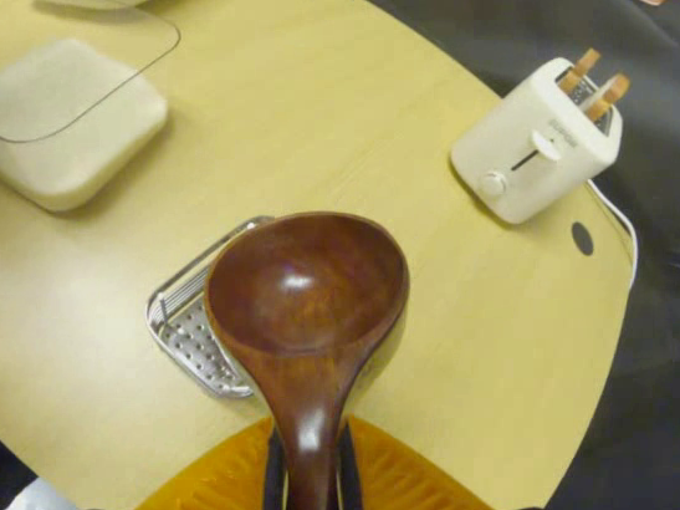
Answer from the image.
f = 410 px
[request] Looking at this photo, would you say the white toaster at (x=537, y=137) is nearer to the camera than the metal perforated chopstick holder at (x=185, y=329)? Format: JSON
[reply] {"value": false}
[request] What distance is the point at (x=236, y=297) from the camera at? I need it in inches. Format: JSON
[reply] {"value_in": 6.2}
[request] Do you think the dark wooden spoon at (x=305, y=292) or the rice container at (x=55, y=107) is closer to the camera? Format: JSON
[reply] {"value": "dark wooden spoon"}
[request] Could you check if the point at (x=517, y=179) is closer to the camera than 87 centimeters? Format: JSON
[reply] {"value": true}
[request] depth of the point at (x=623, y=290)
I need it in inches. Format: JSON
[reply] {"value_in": 20.5}
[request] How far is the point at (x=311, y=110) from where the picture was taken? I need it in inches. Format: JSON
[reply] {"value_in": 16.2}
